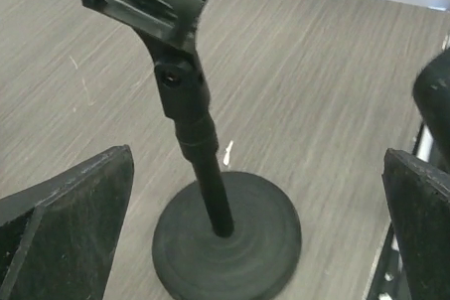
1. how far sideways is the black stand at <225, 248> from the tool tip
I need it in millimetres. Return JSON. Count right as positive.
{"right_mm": -25}
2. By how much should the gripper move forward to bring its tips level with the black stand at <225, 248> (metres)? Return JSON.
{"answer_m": 0.040}
